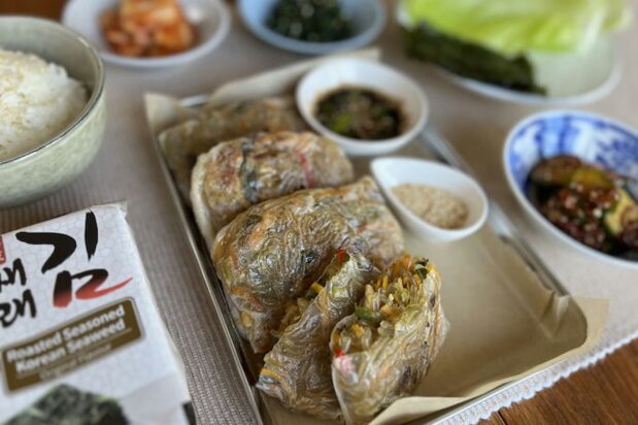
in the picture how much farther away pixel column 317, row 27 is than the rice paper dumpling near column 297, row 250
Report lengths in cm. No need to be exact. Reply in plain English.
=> 19 centimeters.
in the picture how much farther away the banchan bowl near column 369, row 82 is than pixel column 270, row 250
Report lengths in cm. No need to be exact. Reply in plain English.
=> 16 centimeters.
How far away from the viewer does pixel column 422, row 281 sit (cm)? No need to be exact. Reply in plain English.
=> 41 centimeters or so.
